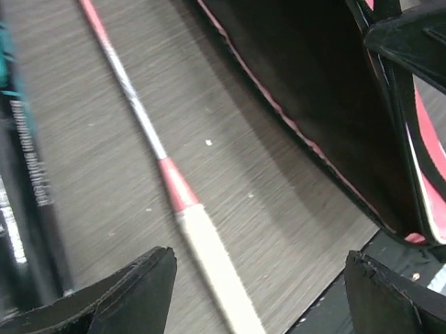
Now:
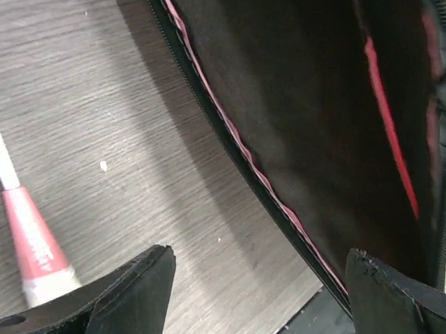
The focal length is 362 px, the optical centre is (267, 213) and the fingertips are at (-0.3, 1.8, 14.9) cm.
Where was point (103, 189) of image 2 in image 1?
[211, 157]
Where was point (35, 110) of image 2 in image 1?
[167, 113]
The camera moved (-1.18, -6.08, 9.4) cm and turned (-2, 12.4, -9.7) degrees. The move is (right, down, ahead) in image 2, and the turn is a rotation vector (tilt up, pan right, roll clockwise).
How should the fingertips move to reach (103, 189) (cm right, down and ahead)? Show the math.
Same point in image 1: (211, 157)
Lens distortion: small
Corrected for the turn = (211, 157) rotated by (2, -12.4, 9.7) degrees = (139, 124)
Disparity in y = 124 - 189 = -65 px
Pixels from centre = 124 - 213 = -89 px
Depth = (focal length × move down - pixels from centre × move ahead) / disparity = (362 × (-6.08) - (-89) × 9.4) / (-65) = (-2200.96 - (-836.6)) / (-65) = -1364.36 / (-65) = 21.0 cm
Right of the camera = (x - centre x) × depth / focal length = (103 - 267) × 21.0 / 362 = -9.5 cm
Down from the camera = (y - centre y) × depth / focal length = (189 - 213) × 21.0 / 362 = -1.4 cm
Offset = (right, down, depth) - fingertips = (-9.5, -1.4, 21.0) - (-0.3, 1.8, 14.9) = (-9.2, -3.2, 6.1) cm
Would the fingertips close on that exact spot? no
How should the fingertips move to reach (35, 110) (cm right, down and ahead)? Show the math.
Same point in image 1: (167, 113)
Lens distortion: small
Corrected for the turn = (167, 113) rotated by (2, -12.4, 9.7) degrees = (97, 66)
Disparity in x = 97 - 35 = 62 px
Pixels from centre = 97 - 267 = -170 px
Depth = (focal length × move right - pixels from centre × move ahead) / disparity = (362 × (-1.18) - (-170) × 9.4) / 62 = (-427.16 - (-1598)) / 62 = 1170.84 / 62 = 18.9 cm
Right of the camera ≈ -12.3 cm
Down from the camera ≈ -5.5 cm
Offset = (right, down, depth) - fingertips = (-12.3, -5.5, 18.9) - (-0.3, 1.8, 14.9) = (-12.0, -7.3, 4.0) cm
Would the fingertips close on that exact spot? no
